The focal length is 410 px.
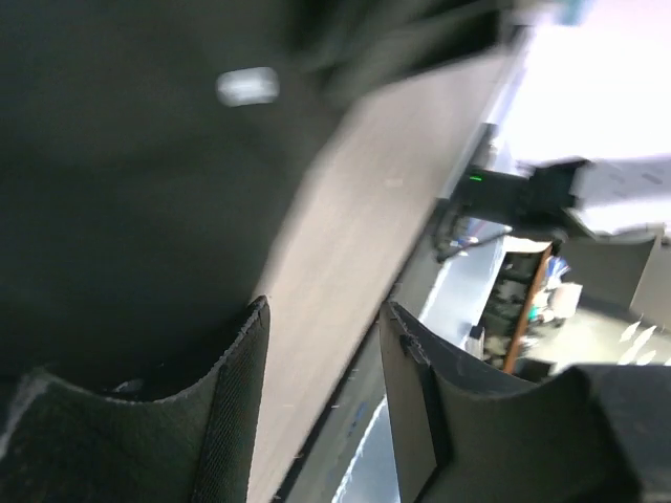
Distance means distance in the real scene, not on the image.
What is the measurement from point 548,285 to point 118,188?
11.076 ft

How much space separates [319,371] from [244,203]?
6.86 inches

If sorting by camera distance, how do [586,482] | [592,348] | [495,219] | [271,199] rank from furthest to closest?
[592,348]
[495,219]
[271,199]
[586,482]

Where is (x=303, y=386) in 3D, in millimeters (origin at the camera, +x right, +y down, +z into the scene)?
(-24, 98, 304)

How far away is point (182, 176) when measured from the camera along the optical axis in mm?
155

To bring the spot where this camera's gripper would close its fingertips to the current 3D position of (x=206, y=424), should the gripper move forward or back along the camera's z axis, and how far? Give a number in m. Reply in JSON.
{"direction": "back", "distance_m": 0.076}

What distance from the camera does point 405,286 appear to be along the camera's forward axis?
44.0cm

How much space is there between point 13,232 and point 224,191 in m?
0.08

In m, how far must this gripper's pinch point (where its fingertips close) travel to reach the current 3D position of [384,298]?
0.26

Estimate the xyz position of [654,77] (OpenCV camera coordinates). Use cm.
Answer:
(47.5, -26.4, 60.9)

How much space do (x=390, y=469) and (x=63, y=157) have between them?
62.6cm

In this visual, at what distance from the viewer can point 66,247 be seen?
12.9 cm

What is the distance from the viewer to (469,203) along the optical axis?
19.90 inches

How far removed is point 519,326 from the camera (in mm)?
2964

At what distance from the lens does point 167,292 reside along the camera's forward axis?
17.0 cm

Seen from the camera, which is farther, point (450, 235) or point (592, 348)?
point (592, 348)

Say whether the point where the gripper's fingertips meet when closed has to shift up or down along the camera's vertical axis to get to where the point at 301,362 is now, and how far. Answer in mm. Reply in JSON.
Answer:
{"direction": "down", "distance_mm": 59}

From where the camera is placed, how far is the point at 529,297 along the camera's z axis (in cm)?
302.4

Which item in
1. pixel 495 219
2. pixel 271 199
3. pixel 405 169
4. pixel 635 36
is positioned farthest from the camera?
pixel 635 36

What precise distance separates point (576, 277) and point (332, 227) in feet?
10.84

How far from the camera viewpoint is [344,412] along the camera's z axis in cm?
38.9

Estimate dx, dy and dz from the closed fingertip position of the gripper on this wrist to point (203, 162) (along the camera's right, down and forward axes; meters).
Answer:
(-0.048, -0.054, 0.011)

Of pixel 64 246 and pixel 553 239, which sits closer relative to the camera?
pixel 64 246

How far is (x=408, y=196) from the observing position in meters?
0.38

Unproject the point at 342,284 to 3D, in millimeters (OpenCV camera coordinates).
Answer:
(4, 23, 312)

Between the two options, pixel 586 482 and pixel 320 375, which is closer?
pixel 586 482

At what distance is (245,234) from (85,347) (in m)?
0.08
